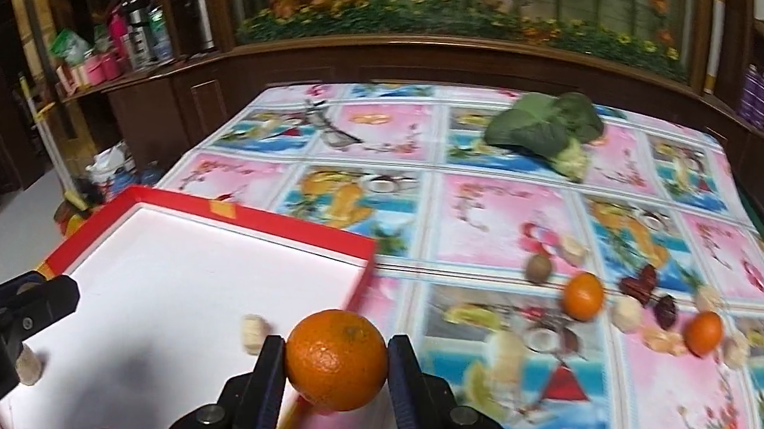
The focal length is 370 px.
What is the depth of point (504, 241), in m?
0.26
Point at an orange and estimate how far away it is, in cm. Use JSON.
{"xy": [336, 359], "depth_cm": 10.8}
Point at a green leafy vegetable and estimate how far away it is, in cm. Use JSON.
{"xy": [547, 127], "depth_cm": 30.7}
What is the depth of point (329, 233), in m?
0.25
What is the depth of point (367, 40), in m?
1.00
